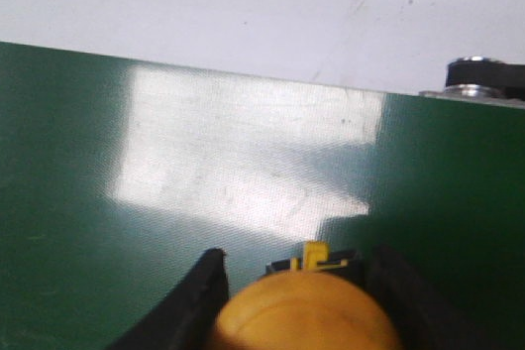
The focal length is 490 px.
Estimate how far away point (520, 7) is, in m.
0.259
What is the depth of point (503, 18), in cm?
25.9
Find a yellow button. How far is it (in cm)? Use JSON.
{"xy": [306, 337], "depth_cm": 8.5}
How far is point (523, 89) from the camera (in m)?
0.203
